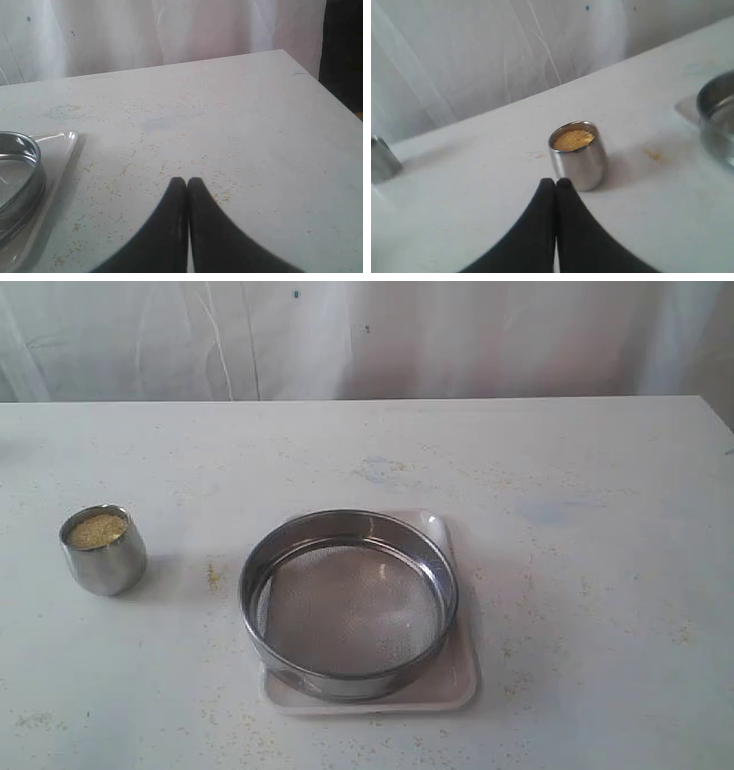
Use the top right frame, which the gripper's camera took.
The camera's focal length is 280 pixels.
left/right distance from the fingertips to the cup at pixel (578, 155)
Right 0.030 meters.
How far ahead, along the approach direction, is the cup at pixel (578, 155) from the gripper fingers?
0.195 meters.
